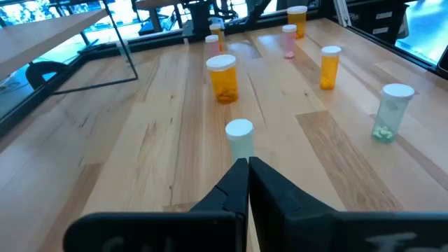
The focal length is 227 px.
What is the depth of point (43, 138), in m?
0.377
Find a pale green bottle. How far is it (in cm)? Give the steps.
Pixel: (239, 137)
Edges: (229, 142), (252, 137)
Apparent span = √((252 − 229)² + (142 − 137)²) = 24 px
True span ≈ 2.3 cm
Distance from the camera = focal length × true span / apparent span = 227 × 2.3 / 24 = 21.8 cm
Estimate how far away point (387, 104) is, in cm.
23.2
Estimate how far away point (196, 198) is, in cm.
23.7
